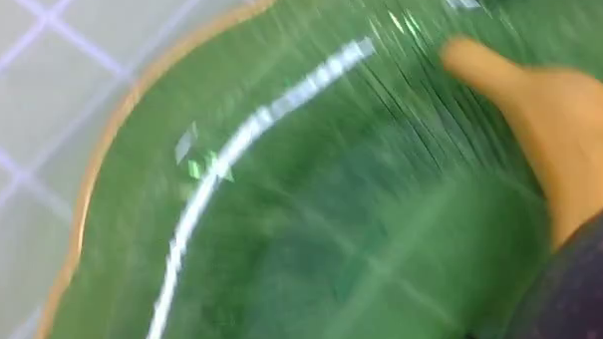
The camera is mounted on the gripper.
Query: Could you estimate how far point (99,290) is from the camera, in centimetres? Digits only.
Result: 25.8
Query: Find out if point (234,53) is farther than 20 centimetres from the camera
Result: Yes.
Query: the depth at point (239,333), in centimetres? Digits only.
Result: 28.2
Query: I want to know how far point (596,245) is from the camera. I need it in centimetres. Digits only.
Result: 10.0
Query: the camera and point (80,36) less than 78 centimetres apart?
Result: Yes.
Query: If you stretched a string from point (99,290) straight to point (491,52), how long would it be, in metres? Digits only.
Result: 0.137
